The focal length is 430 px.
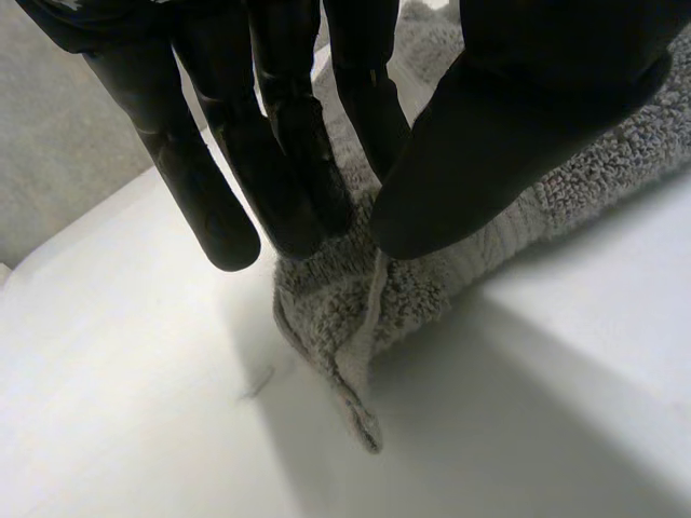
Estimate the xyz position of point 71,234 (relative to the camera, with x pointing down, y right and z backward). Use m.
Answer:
(-0.037, -0.365, -0.559)

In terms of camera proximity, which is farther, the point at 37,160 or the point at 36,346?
the point at 37,160

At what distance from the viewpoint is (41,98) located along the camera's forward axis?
0.55 m

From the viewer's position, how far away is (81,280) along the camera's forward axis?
1.284 feet

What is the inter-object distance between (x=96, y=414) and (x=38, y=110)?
1.701 ft

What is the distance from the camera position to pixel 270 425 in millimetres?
154

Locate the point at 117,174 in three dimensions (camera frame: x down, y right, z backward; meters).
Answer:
(-0.130, -0.338, -0.620)

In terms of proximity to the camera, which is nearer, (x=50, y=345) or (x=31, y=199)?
(x=50, y=345)

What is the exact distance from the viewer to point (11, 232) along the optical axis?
23.27 inches

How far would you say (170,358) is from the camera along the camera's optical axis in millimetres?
217

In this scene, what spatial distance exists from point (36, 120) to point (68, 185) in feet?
0.30

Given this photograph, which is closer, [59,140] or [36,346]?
[36,346]

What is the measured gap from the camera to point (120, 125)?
0.60m

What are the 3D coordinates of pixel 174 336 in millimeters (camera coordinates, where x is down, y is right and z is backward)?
(40, -94, -231)

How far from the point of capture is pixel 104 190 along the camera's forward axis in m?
0.62

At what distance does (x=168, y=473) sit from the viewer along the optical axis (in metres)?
0.16

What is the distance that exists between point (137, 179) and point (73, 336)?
365 mm

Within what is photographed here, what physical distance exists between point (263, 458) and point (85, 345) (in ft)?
0.66

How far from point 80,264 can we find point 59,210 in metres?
0.24

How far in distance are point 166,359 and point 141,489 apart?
0.07 meters

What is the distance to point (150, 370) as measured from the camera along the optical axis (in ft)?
0.71
